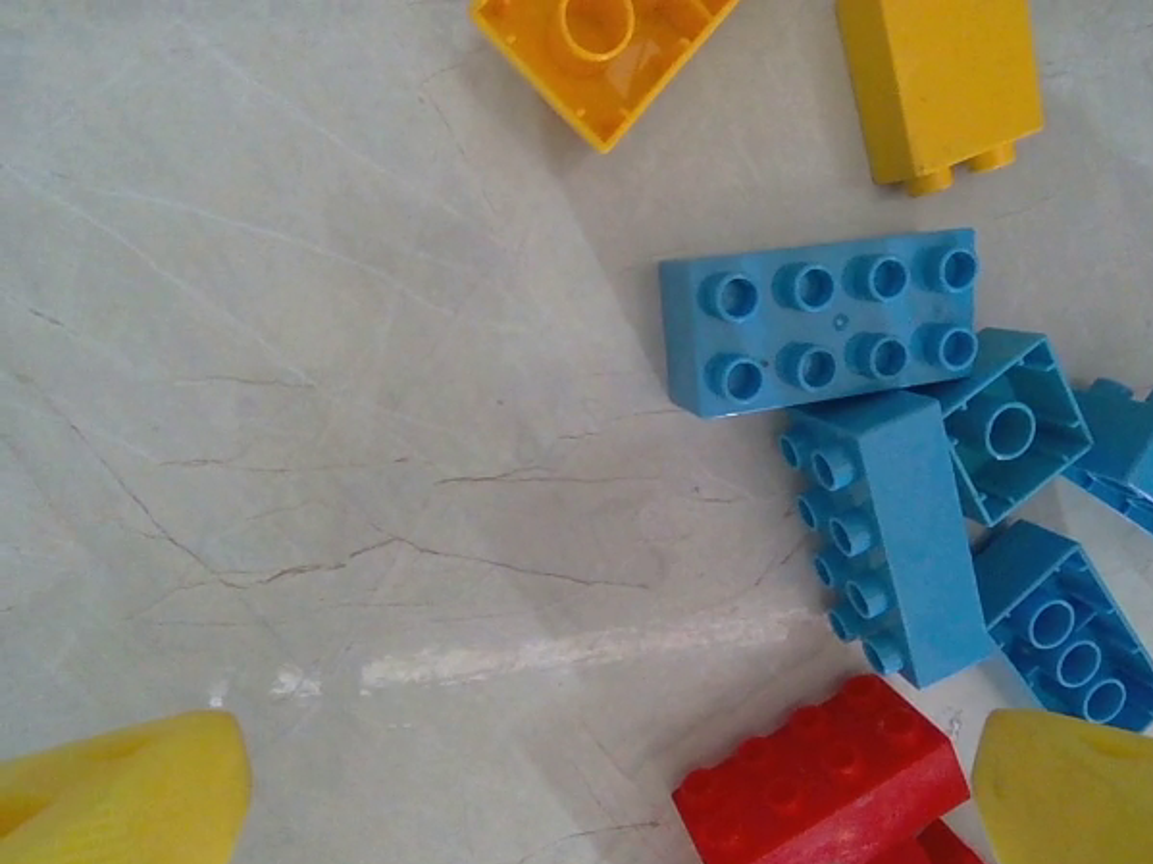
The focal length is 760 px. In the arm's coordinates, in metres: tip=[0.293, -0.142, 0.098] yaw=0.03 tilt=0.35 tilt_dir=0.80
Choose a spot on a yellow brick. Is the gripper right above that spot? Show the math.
Yellow brick: at (944, 68)
Where the gripper would land: (515, 547)
Offset right in the picture ≈ 0.085 m
Offset up in the picture ≈ 0.099 m
Picture right, in the arm's axes = (cos(yaw), sin(yaw)) = (cos(0.03), sin(0.03)) = (1.000, 0.030)
Picture up, in the arm's axes = (-sin(yaw), cos(yaw)) = (-0.030, 1.000)
Move = offset right × picture right + offset up × picture up = 0.085 × (1.000, 0.030) + 0.099 × (-0.030, 1.000) = (0.082, 0.102) m
Target = tip + move = (0.293, -0.142) + (0.082, 0.102) = (0.375, -0.040) m
Distance to move = √(0.082² + 0.102²) = 0.131 m
Lined up (within 0.02 m)? 0.131 ≥ 0.02, so no
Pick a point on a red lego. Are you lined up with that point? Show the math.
Red lego: at (849, 780)
Where the gripper would land: (515, 547)
Offset right in the picture ≈ 0.071 m
Offset up in the picture ≈ -0.054 m
Picture right, in the arm's axes = (cos(yaw), sin(yaw)) = (cos(0.03), sin(0.03)) = (1.000, 0.030)
Picture up, in the arm's axes = (-sin(yaw), cos(yaw)) = (-0.030, 1.000)
Move = offset right × picture right + offset up × picture up = 0.071 × (1.000, 0.030) + (-0.054) × (-0.030, 1.000) = (0.073, -0.052) m
Target = tip + move = (0.293, -0.142) + (0.073, -0.052) = (0.366, -0.194) m
Distance to move = √(0.073² + (-0.052)²) = 0.090 m
Lined up (within 0.02 m)? 0.090 ≥ 0.02, so no
